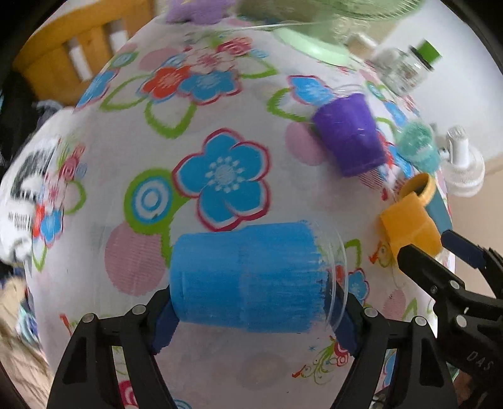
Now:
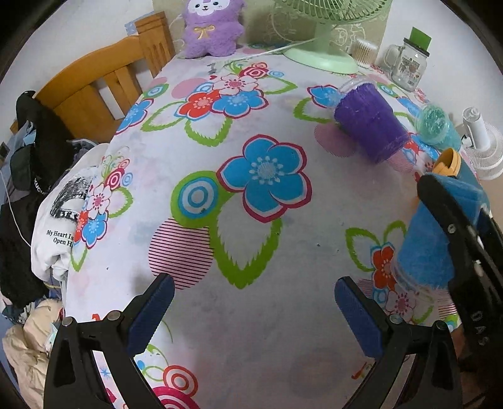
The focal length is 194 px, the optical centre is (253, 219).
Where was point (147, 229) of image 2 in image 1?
[101, 232]
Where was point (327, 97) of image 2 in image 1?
[308, 90]
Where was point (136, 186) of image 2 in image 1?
[90, 181]
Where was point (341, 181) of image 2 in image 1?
[303, 193]
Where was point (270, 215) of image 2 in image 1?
[223, 226]
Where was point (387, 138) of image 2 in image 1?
[363, 158]
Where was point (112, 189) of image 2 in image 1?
[66, 181]
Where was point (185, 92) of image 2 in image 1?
[154, 65]
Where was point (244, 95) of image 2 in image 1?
[217, 75]
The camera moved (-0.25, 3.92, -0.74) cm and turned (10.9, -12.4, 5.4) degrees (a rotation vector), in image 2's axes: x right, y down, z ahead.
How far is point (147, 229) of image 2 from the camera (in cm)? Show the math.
Same point in image 1: (101, 232)
Lens distortion: too large to triangulate
Depth by eye ~ 15.5 cm
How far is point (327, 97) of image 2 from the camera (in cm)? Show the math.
Same point in image 1: (308, 90)
Lens distortion: too large to triangulate
Depth by eye ~ 23.1 cm
